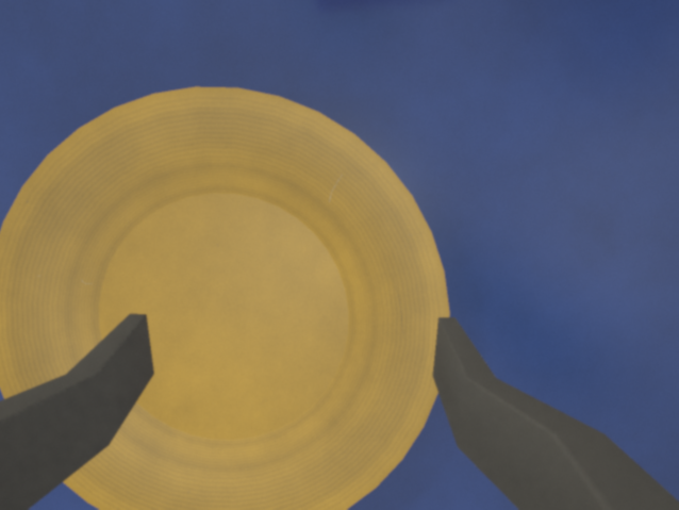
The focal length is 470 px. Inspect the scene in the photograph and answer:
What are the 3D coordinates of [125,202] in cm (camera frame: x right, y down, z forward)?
(-9.5, -2.3, 20.6)

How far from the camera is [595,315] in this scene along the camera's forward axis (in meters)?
0.216

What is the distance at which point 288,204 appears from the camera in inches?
8.19

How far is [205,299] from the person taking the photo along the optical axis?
0.214 m

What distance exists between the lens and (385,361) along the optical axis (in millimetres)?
208

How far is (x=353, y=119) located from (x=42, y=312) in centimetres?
16.3

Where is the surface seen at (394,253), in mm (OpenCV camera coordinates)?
(24, -1, 202)

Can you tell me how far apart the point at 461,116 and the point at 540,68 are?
40mm

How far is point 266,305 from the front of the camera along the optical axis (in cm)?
21.3

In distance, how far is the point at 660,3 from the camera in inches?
8.01

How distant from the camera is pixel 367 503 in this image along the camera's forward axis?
22.5 cm

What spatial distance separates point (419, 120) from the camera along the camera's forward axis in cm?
20.9

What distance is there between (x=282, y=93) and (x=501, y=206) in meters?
0.111

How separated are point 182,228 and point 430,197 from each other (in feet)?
0.371

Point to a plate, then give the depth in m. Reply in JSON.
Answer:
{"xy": [233, 298], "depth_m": 0.213}

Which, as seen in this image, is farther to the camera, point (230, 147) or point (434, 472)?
point (434, 472)
